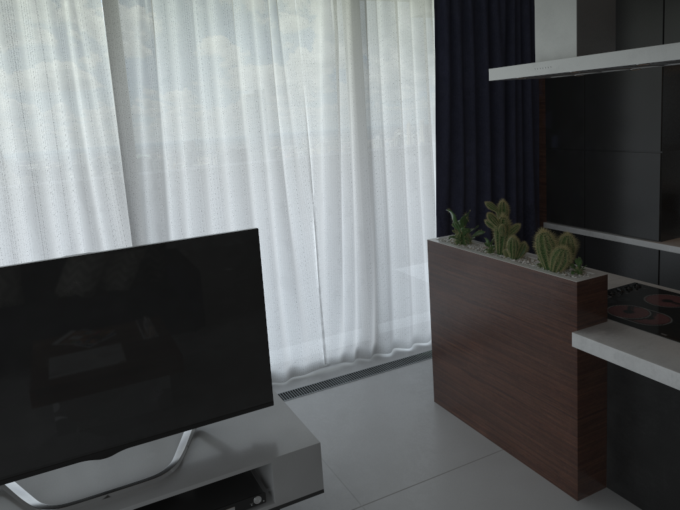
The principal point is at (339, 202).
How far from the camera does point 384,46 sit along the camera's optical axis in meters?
3.86

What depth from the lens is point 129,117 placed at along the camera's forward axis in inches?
125

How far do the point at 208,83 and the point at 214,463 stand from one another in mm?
2067

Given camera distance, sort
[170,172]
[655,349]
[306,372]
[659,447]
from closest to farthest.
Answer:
[655,349] < [659,447] < [170,172] < [306,372]

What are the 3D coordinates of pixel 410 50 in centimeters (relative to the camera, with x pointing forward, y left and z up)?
(390, -47, 101)

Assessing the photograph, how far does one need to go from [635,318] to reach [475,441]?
1050mm

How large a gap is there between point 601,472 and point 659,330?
2.34ft

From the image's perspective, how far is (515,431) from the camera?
2790 mm

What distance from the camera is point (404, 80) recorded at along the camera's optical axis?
3.96 meters

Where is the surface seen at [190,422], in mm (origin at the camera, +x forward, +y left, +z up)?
(2137, 543, -802)

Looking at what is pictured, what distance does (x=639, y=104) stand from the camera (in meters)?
3.67

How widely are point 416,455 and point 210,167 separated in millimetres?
1919

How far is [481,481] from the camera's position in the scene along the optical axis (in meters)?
2.66

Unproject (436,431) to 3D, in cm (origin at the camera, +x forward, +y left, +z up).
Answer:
(309, -51, -121)

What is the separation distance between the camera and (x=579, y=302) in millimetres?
2360

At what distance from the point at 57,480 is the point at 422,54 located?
313cm

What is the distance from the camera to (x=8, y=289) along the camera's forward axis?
1.83 m

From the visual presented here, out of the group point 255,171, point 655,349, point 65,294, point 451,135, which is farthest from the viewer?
point 451,135

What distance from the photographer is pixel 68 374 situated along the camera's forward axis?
1.93m

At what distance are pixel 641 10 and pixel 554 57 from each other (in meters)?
1.31

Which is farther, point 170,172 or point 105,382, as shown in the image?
point 170,172

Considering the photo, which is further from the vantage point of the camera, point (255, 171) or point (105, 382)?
point (255, 171)

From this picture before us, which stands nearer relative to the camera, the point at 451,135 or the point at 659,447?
the point at 659,447
